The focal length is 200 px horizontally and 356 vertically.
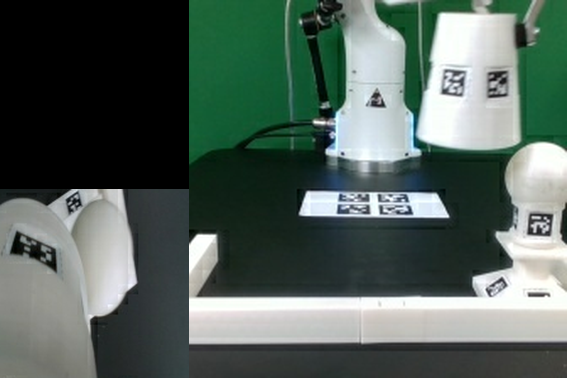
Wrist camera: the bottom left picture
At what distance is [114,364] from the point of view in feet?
1.110

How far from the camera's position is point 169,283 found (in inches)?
13.52

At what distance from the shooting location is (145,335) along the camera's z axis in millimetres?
345

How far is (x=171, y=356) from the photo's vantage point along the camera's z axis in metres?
0.363

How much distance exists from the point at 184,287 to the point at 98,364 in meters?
0.163

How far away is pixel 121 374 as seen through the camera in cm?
34.3

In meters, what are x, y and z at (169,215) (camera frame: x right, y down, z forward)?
(0.118, -0.061, 0.329)

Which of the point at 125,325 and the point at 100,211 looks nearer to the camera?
the point at 100,211

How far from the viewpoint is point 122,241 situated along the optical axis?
6.63 inches

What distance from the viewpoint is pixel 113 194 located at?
273mm

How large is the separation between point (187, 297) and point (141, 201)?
0.414ft

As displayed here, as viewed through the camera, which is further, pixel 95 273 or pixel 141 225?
pixel 141 225

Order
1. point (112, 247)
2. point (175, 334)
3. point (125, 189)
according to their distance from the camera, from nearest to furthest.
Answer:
point (112, 247) → point (125, 189) → point (175, 334)

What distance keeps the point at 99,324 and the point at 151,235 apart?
114 mm

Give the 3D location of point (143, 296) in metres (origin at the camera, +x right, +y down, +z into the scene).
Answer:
(0.081, 0.012, 0.336)

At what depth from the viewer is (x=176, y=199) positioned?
1.080 ft

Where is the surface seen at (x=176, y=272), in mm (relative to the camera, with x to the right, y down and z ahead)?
(136, -10, 344)

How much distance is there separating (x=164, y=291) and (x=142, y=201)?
0.305 ft

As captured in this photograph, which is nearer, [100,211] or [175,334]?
[100,211]

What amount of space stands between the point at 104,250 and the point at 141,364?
21.9 centimetres

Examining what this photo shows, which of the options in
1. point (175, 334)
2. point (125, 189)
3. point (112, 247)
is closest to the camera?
point (112, 247)

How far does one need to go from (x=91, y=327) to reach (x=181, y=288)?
0.516ft

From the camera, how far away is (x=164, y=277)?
34.0 centimetres
